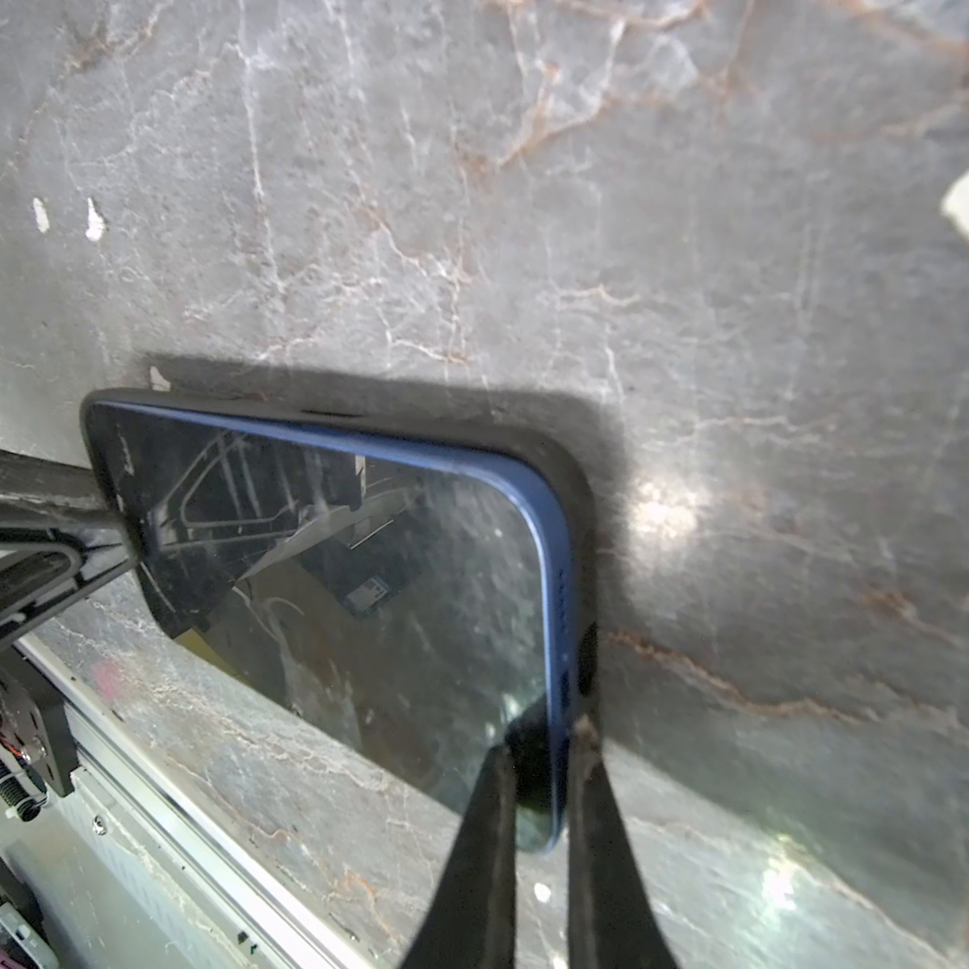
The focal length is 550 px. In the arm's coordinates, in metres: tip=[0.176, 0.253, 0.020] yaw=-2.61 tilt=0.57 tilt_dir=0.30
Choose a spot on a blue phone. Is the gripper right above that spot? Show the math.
Blue phone: pixel (365, 563)
Spot straight below the gripper: (574, 718)
Offset right in the picture ≈ -0.035 m
Offset up in the picture ≈ 0.029 m
Picture right, in the arm's axes = (cos(yaw), sin(yaw)) = (cos(-2.61), sin(-2.61)) = (-0.862, -0.507)
Picture up, in the arm's axes = (-sin(yaw), cos(yaw)) = (0.507, -0.862)
Move = offset right * picture right + offset up * picture up = -0.035 * (-0.862, -0.507) + 0.029 * (0.507, -0.862) = (0.045, -0.007) m
Target = tip + move = (0.176, 0.253) + (0.045, -0.007) = (0.221, 0.246) m
Distance to move = sqrt(0.045^2 + (-0.007)^2) = 0.046 m
Lined up (within 0.02 m)? 0.046 >= 0.02, so no
